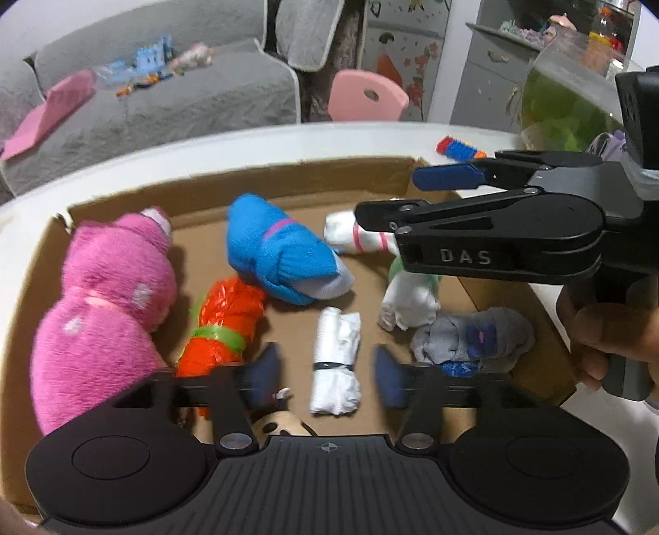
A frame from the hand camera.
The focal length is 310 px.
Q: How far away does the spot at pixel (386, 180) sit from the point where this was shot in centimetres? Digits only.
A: 26.5
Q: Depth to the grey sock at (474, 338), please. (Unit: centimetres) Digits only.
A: 15.0
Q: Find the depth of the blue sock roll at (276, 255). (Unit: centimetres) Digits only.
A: 16.3
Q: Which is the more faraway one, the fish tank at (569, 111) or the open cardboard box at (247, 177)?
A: fish tank
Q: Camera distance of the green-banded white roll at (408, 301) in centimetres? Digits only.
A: 16.6
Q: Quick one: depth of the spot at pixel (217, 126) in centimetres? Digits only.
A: 86.3
